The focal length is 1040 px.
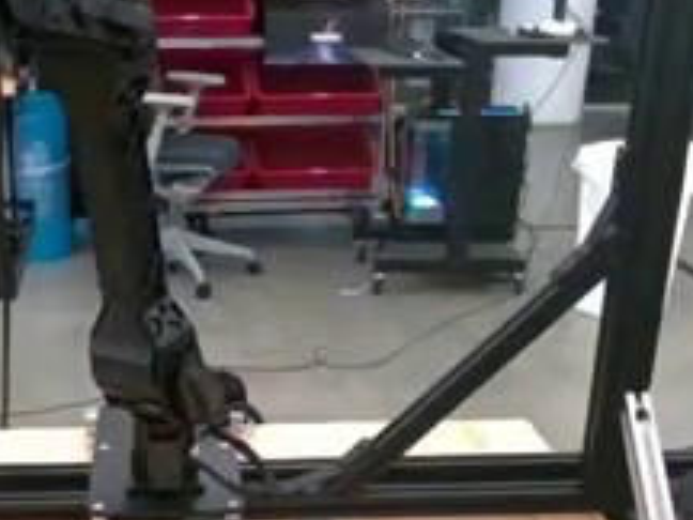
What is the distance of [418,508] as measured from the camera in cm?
84.6

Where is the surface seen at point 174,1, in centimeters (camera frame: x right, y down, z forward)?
(-66.4, -96.8, 402.2)

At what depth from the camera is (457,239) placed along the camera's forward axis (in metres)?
3.98

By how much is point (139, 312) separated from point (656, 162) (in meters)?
0.39

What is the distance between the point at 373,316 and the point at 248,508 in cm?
298.0

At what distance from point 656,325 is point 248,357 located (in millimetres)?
2594

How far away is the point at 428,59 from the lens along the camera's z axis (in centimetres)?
383.8

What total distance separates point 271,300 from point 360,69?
0.94 m

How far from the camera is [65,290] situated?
12.462ft

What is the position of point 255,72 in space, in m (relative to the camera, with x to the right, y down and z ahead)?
(-0.373, -0.718, 4.148)

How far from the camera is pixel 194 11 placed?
4.04m

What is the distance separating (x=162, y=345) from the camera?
761 millimetres

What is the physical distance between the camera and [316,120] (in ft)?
13.58

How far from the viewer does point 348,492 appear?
0.84 m

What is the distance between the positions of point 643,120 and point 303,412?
2.27 metres

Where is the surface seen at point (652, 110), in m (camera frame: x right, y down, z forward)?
(0.209, -0.101, 0.789)

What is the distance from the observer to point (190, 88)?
4097mm

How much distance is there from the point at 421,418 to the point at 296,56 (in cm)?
326.5
